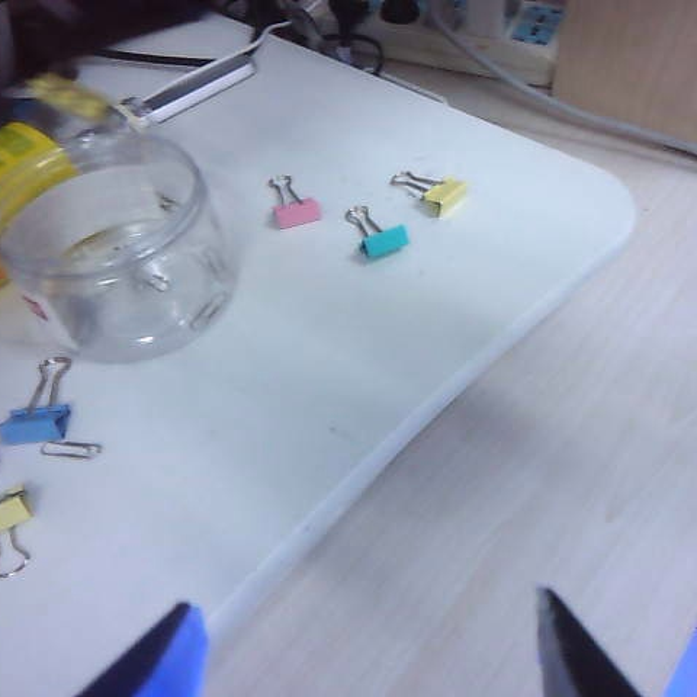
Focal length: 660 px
Query: Would a sideways shift to the camera's left take the gripper away from or toward the pink binder clip at (x=296, y=212)?
Result: toward
Query: Which word, left or right, makes 'the pink binder clip at (x=296, y=212) is not to the ___ of the gripper' false from the camera's view?
Result: left
